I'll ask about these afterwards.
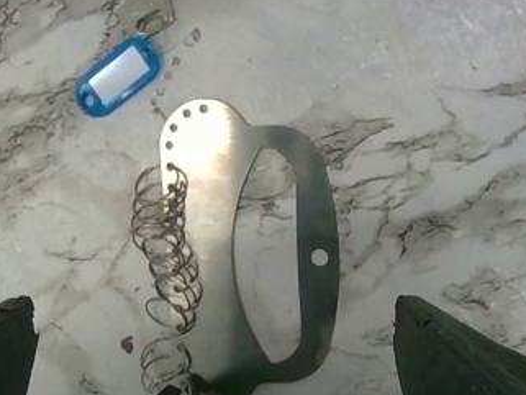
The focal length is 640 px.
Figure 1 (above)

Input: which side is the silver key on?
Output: Left.
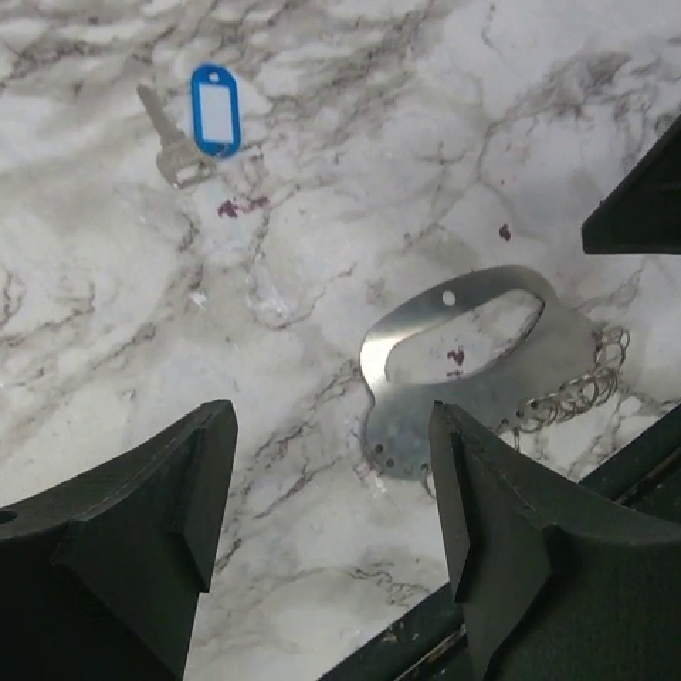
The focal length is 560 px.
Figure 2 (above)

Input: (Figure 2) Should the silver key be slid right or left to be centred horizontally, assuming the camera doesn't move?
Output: Right.
